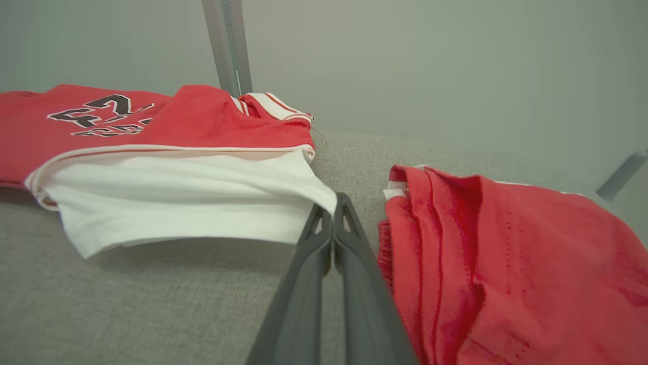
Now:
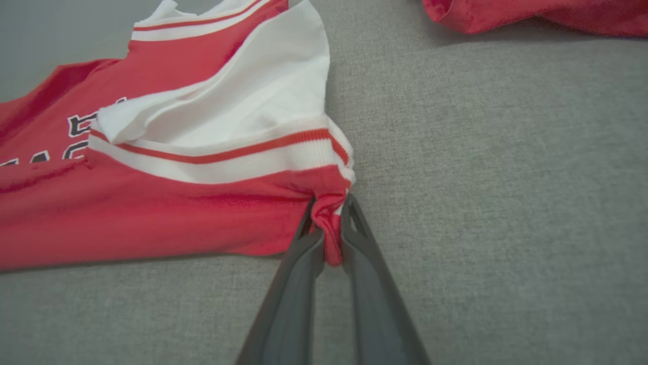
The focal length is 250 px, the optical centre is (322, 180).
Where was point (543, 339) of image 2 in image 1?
out of view
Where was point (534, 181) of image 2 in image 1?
out of view
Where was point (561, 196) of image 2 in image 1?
out of view
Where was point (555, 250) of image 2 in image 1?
out of view
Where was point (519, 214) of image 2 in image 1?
out of view
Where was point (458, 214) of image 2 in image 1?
out of view
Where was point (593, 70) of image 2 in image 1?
out of view
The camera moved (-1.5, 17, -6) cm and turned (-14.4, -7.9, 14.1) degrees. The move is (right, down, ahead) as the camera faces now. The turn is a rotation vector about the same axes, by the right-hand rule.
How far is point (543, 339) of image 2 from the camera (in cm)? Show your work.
In image 1: out of view, so can't triangulate
Depth ≈ 8.1 cm
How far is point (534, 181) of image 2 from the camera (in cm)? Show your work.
In image 1: out of view, so can't triangulate
Depth ≈ 10.5 cm
